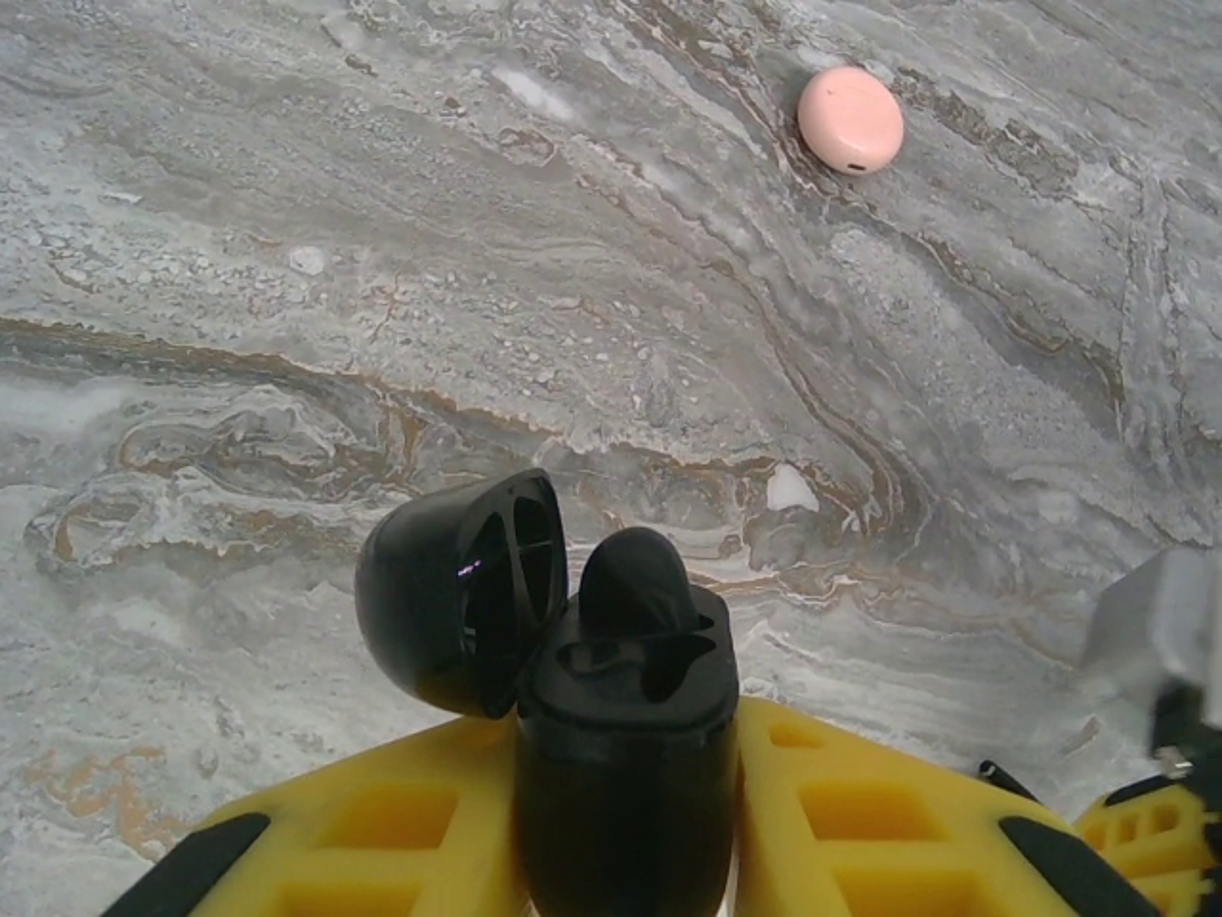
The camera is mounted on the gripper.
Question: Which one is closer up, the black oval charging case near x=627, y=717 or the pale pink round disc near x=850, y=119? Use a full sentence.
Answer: Looking at the black oval charging case near x=627, y=717 and the pale pink round disc near x=850, y=119, the camera sits closer to the black oval charging case.

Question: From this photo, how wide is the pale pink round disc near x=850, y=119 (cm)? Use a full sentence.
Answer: A gripper closing on the pale pink round disc near x=850, y=119 needs an opening of about 4.9 cm.

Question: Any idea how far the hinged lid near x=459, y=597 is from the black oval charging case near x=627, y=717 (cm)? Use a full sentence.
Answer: The 3D distance between the hinged lid near x=459, y=597 and the black oval charging case near x=627, y=717 comes to 1.7 cm.

